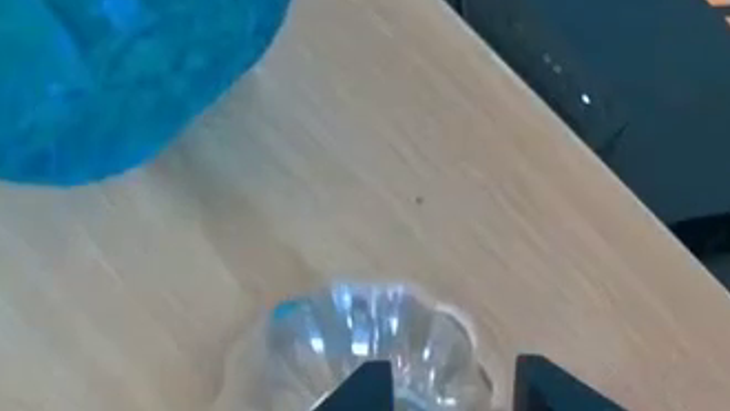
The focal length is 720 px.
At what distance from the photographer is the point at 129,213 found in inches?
7.64

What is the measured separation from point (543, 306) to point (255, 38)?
0.341 ft

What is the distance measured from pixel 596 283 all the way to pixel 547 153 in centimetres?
3.9

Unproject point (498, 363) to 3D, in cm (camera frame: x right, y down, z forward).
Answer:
(3.7, 4.3, 19.3)

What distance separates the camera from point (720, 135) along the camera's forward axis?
120.4cm

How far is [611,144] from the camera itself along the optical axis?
2.453 feet

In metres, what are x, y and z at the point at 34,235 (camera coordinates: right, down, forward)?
(-0.087, 0.008, 0.192)

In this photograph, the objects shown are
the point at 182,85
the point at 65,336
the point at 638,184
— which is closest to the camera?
the point at 182,85

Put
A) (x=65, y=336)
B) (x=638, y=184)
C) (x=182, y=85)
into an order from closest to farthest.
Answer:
1. (x=182, y=85)
2. (x=65, y=336)
3. (x=638, y=184)

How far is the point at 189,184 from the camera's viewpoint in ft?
0.641

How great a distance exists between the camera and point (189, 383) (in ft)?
0.623

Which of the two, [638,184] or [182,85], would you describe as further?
[638,184]

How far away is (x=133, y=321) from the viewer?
0.191 metres

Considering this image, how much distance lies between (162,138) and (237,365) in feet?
0.206

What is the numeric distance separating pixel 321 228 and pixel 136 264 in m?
0.050

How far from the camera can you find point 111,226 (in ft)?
0.635

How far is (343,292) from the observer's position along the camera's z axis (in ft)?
0.633

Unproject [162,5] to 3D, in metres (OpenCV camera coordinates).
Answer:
(-0.031, -0.031, 0.115)

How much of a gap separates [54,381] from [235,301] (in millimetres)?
52

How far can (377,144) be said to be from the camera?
19.9 centimetres

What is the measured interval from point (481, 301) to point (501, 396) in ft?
0.087

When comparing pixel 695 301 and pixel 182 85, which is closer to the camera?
pixel 182 85

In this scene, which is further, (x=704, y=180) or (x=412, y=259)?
(x=704, y=180)
